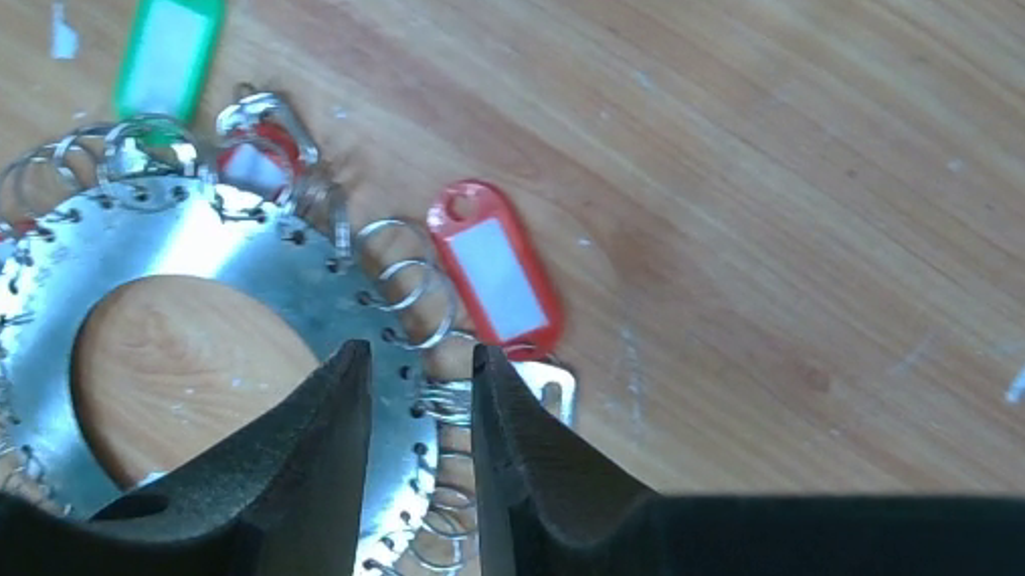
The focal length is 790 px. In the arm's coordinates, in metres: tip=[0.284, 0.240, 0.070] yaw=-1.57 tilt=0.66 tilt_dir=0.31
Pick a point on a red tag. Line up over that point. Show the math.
Red tag: pixel (488, 255)
Going straight down, the gripper lands at: (476, 286)
Offset right in the picture ≈ 0.003 m
Offset up in the picture ≈ 0.008 m
Picture right, in the arm's axes = (cos(yaw), sin(yaw)) = (cos(-1.57), sin(-1.57)) = (0.001, -1.000)
Picture up, in the arm's axes = (-sin(yaw), cos(yaw)) = (1.000, 0.001)
Move = offset right · picture right + offset up · picture up = 0.003 · (0.001, -1.000) + 0.008 · (1.000, 0.001) = (0.008, -0.003) m
Target = tip + move = (0.284, 0.240) + (0.008, -0.003) = (0.292, 0.237) m
Distance to move = √(0.008² + (-0.003)²) = 0.009 m
Lined up to begin with (within 0.02 m)? 0.009 < 0.02, so yes
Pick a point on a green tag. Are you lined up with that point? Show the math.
Green tag: pixel (182, 1)
Going straight down, the gripper lands at: (476, 286)
Offset right in the picture ≈ -0.076 m
Offset up in the picture ≈ 0.070 m
Picture right, in the arm's axes = (cos(yaw), sin(yaw)) = (cos(-1.57), sin(-1.57)) = (0.001, -1.000)
Picture up, in the arm's axes = (-sin(yaw), cos(yaw)) = (1.000, 0.001)
Move = offset right · picture right + offset up · picture up = -0.076 · (0.001, -1.000) + 0.070 · (1.000, 0.001) = (0.070, 0.076) m
Target = tip + move = (0.284, 0.240) + (0.070, 0.076) = (0.354, 0.316) m
Distance to move = √(0.070² + 0.076²) = 0.103 m
Lined up (within 0.02 m)? 0.103 ≥ 0.02, so no
